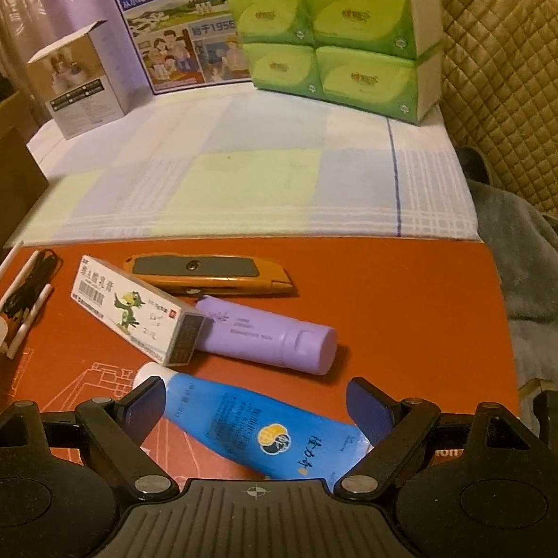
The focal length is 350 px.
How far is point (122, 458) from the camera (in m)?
0.065
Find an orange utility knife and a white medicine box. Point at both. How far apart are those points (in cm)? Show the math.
Orange utility knife: at (210, 274), depth ≈ 25.9 cm
White medicine box: at (137, 309), depth ≈ 23.0 cm
Offset across the image ≈ 5.3 cm
Depth offset = 25.9 - 23.0 = 2.9 cm
Total distance = √(offset across the image² + depth offset²) = √(5.3² + 2.9²) = 6.0 cm
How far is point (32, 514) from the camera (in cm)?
4.2
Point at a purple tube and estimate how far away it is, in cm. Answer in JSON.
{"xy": [266, 337], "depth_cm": 20.7}
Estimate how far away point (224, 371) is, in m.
0.228
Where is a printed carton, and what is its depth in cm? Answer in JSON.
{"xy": [177, 29], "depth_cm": 44.4}
